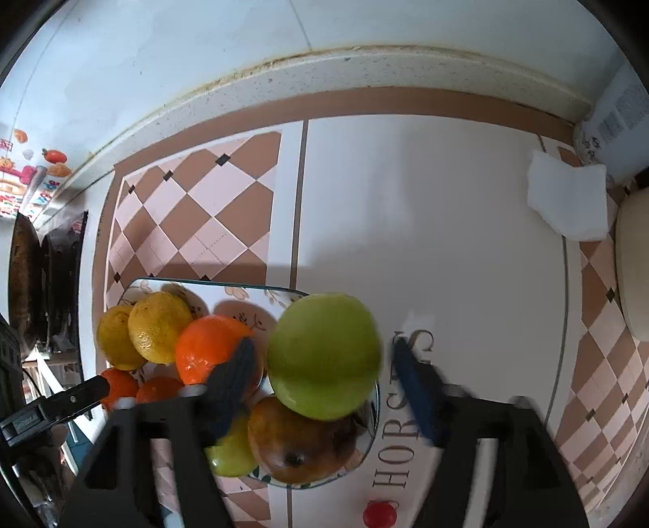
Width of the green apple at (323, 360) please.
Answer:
About 1.9 inches
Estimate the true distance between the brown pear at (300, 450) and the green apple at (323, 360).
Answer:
About 2.2 inches
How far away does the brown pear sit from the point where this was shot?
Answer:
About 4.0 inches
